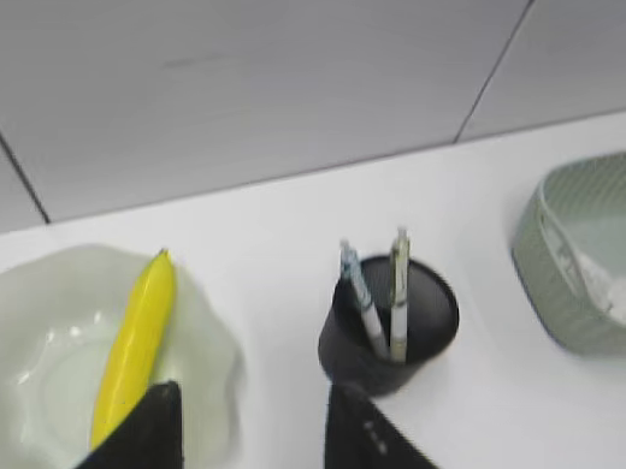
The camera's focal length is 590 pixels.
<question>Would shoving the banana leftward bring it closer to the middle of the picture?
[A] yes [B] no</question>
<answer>[B] no</answer>
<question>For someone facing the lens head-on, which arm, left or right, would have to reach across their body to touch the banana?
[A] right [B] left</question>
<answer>[B] left</answer>
